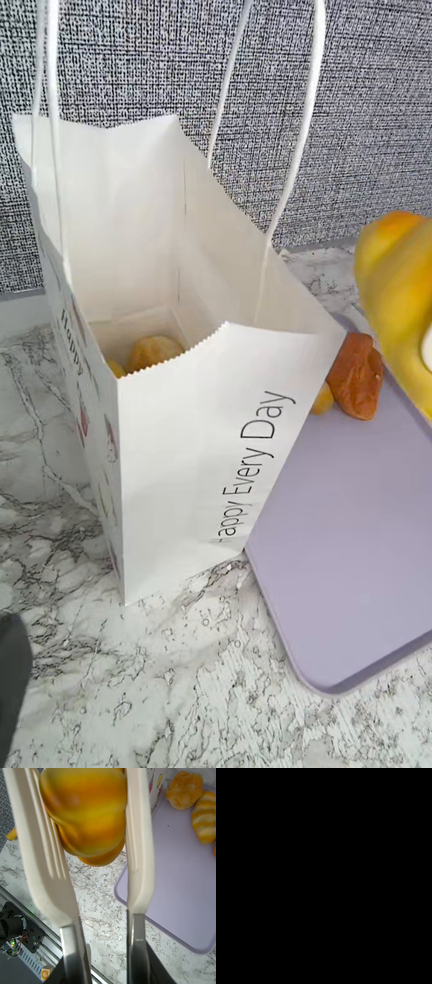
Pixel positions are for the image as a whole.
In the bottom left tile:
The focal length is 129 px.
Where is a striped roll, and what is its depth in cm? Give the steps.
Position in the image: (205, 817)
Opposite edges: (205, 791), (205, 844)
Size in the image = 844 − 791 = 53 px
Physical size ≈ 12.8 cm
Distance from the camera = focal length × physical size ÷ size in the image = 129 × 12.8 ÷ 53 = 31.2 cm
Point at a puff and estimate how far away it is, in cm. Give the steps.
Position in the image: (184, 790)
Opposite edges: (171, 781), (198, 798)
Size in the image = √((198 − 171)² + (798 − 781)²) = 32 px
Physical size ≈ 8.0 cm
Distance from the camera = focal length × physical size ÷ size in the image = 129 × 8.0 ÷ 32 = 32.2 cm
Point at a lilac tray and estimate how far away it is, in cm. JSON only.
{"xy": [181, 888], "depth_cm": 33.3}
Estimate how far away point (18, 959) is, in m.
0.433
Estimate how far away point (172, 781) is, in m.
0.340
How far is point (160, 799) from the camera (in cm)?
38.0
